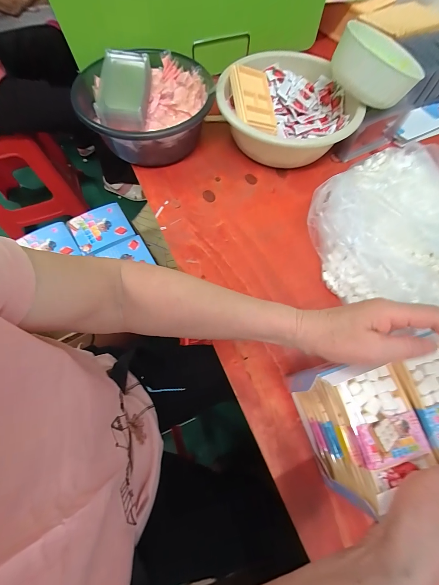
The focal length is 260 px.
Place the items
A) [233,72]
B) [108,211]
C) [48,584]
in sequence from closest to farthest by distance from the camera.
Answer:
[48,584], [233,72], [108,211]

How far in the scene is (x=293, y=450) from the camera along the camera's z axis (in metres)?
0.360

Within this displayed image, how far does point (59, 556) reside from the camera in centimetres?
18.4

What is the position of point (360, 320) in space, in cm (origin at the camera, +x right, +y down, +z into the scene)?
(12.7, 2.6, 23.7)

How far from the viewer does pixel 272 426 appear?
37.3 centimetres

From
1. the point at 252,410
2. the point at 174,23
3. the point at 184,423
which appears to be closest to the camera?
the point at 252,410

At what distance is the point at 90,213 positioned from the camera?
81.5cm

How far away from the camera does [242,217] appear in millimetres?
508

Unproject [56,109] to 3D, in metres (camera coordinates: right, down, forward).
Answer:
(-0.548, -0.617, 0.883)

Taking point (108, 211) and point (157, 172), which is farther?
point (108, 211)

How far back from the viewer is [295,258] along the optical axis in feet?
1.571

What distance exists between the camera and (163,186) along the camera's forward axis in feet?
1.765

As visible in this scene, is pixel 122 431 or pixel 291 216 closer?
pixel 122 431

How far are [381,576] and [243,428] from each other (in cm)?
79.9

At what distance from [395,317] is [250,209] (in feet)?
1.163

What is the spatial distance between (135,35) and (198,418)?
3.441 ft

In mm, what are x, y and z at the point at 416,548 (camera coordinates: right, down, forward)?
(146, 190, 195)

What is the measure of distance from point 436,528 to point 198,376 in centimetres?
46.6

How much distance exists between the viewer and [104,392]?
0.295 m

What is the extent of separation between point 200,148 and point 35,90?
686 millimetres

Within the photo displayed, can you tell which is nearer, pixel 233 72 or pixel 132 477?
pixel 132 477

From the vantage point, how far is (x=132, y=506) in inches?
11.77

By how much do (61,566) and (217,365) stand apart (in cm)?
44.9
